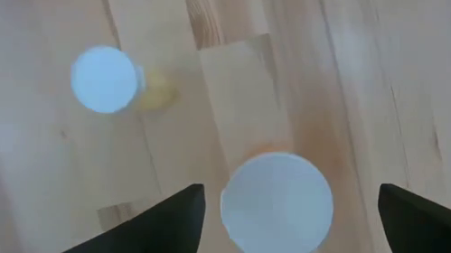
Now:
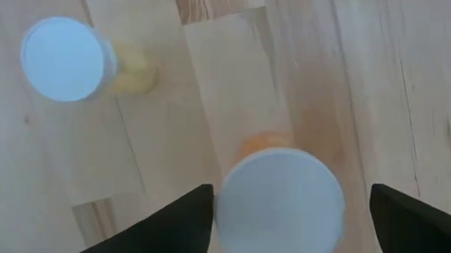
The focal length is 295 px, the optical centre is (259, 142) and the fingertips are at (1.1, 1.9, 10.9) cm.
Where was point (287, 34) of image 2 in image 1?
[288, 57]
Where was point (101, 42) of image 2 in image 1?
[135, 66]
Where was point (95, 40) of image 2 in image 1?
[131, 64]
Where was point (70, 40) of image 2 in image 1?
[111, 64]
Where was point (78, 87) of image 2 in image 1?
[115, 101]
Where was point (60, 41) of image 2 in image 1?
[103, 64]
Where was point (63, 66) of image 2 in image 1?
[105, 84]
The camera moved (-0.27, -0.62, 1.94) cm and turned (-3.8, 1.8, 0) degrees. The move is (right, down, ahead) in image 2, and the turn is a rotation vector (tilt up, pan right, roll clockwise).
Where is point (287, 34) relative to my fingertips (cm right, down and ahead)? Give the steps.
Match in image 1: (288, 57)
Lens distortion: small
Without the rotation = (288, 57) rotated by (3.8, -1.8, 0) degrees = (279, 36)
Parallax in x = 279 - 287 = -8 px, too small to triangulate
Estimated depth ~ 15.2 cm
Right of the camera = (x - centre x) * depth / focal length = (287 - 259) * 15.2 / 295 = 1.4 cm
Down from the camera = (y - centre y) * depth / focal length = (34 - 142) * 15.2 / 295 = -5.6 cm
From the fingertips = (right, down, depth) - fingertips = (1.4, -5.6, 15.2) - (1.1, 1.9, 10.9) = (0.3, -7.5, 4.3) cm
Between the fingers? no
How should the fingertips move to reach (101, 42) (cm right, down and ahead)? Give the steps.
Match in image 1: (135, 66)
Lens distortion: small
Without the rotation = (135, 66) rotated by (3.8, -1.8, 0) degrees = (121, 44)
Parallax in x = 121 - 101 = 20 px
Pixels from centre = 121 - 259 = -138 px
Depth = (focal length * move right - pixels from centre * move ahead) / parallax = (295 * (-0.27) - (-138) * 1.94) / 20 = (-79.65 - (-267.72)) / 20 = 188.07 / 20 = 9.4 cm
Right of the camera = (x - centre x) * depth / focal length = (101 - 259) * 9.4 / 295 = -5.0 cm
Down from the camera = (y - centre y) * depth / focal length = (42 - 142) * 9.4 / 295 = -3.2 cm
From the fingertips = (right, down, depth) - fingertips = (-5.0, -3.2, 9.4) - (1.1, 1.9, 10.9) = (-6.1, -5.1, -1.5) cm
Between the fingers? no
